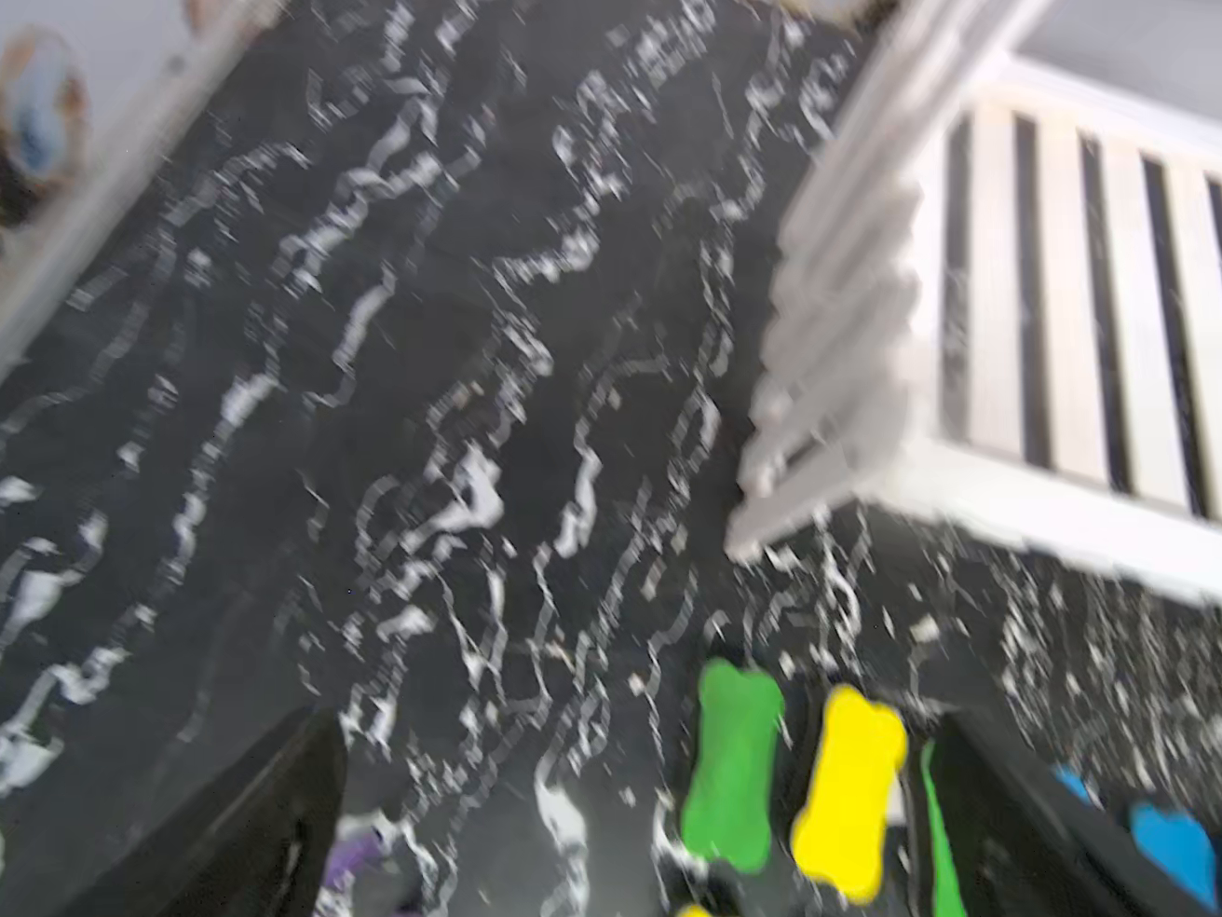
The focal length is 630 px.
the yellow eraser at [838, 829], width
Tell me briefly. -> Maybe 3.5 centimetres.
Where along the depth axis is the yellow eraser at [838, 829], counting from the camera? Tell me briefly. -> Looks like 26.8 centimetres.
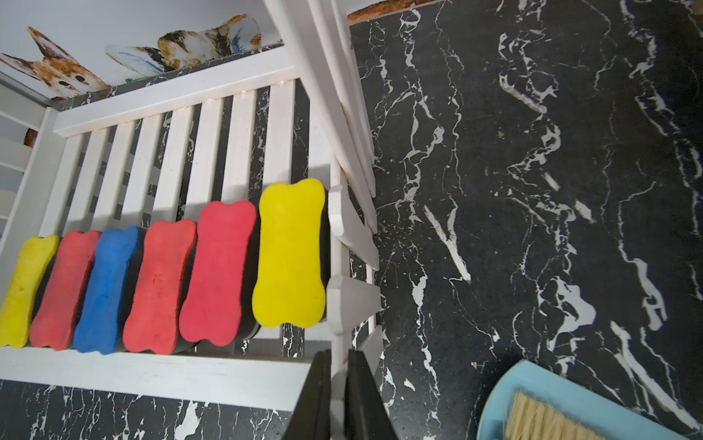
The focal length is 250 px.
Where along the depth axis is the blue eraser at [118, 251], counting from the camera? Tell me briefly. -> Looks like 15.7 centimetres.
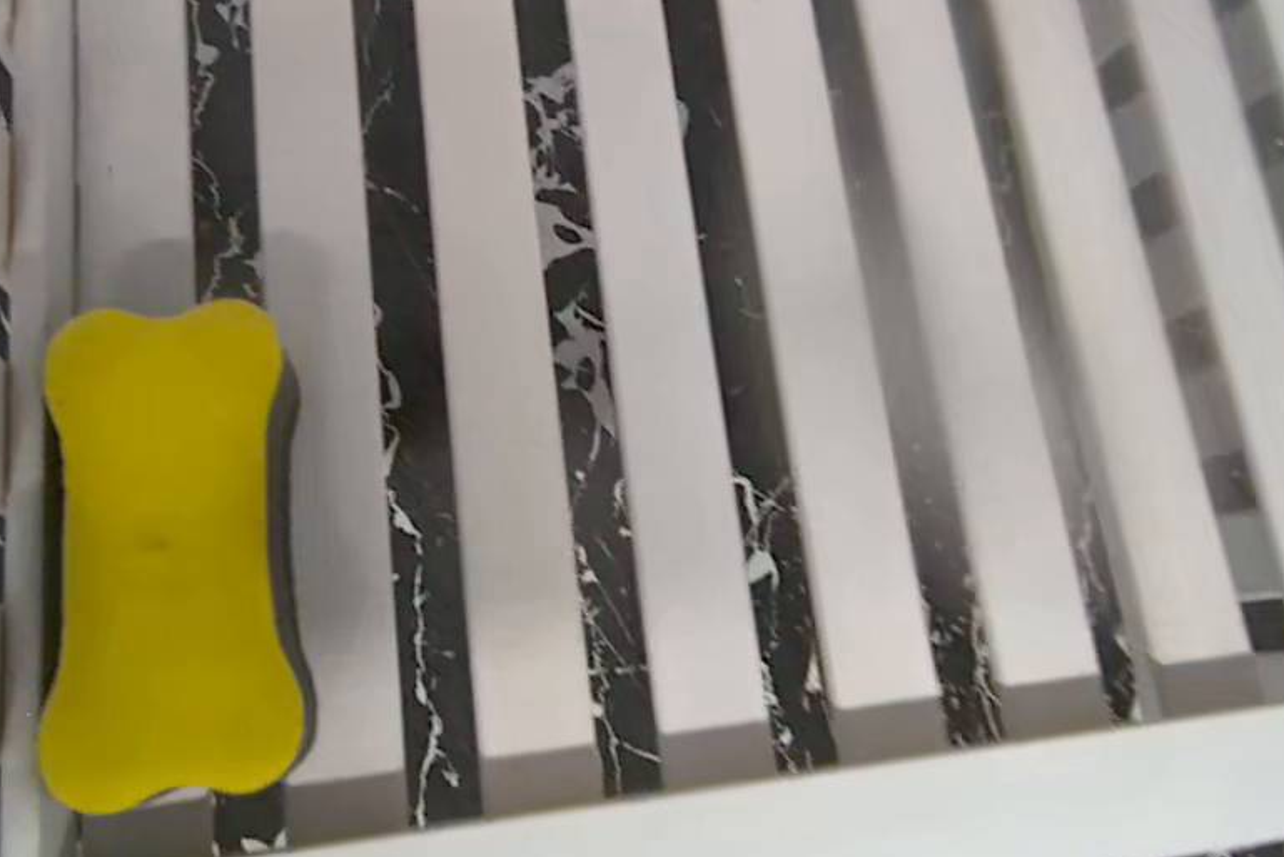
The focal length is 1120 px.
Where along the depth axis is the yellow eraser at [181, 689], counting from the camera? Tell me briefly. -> Looks like 16.4 centimetres.
